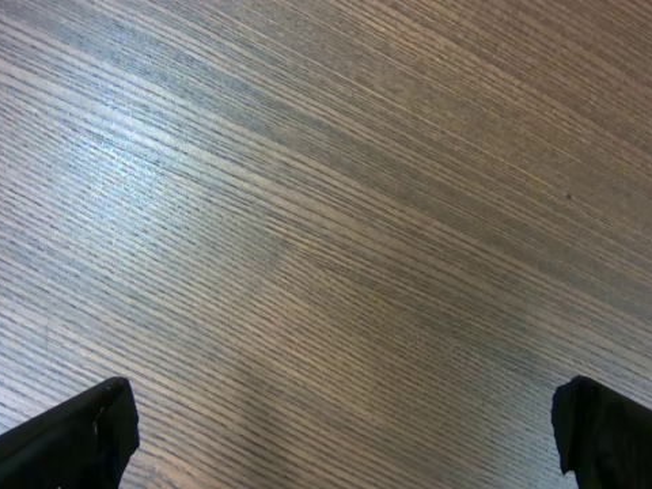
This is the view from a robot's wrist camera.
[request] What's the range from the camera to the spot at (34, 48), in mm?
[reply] approximately 166 mm
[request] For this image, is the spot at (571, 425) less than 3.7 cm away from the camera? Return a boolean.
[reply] false
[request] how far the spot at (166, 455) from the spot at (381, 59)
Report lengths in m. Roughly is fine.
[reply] approximately 0.17 m
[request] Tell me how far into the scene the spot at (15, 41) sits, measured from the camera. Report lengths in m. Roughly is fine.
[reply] approximately 0.17 m
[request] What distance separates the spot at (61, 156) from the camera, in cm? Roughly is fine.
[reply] approximately 16 cm
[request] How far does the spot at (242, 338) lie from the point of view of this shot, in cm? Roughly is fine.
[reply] approximately 17 cm
